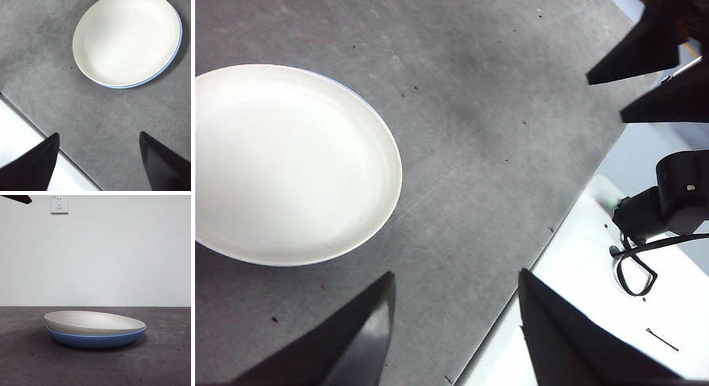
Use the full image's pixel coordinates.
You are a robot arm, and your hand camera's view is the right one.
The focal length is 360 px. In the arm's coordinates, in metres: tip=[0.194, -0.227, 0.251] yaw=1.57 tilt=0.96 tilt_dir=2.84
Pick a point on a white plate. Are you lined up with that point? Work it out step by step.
White plate: at (284, 164)
Spot straight below the gripper: (352, 360)
Gap right in the picture ≈ -0.087 m
Gap up in the picture ≈ 0.159 m
Picture right, in the arm's axes = (cos(yaw), sin(yaw)) = (cos(1.57), sin(1.57)) = (0.001, 1.000)
Picture up, in the arm's axes = (-sin(yaw), cos(yaw)) = (-1.000, 0.001)
Move = gap right × picture right + gap up × picture up = -0.087 × (0.001, 1.000) + 0.159 × (-1.000, 0.001) = (-0.159, -0.087) m
Goal = tip + move = (0.194, -0.227) + (-0.159, -0.087) = (0.035, -0.314) m
Length of the move = √((-0.159)² + (-0.087)²) = 0.181 m
Lined up (within 0.02 m)? 0.181 ≥ 0.02, so no
